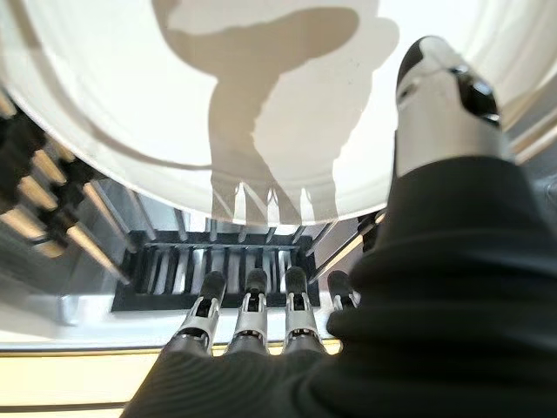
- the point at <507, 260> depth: 45 millimeters
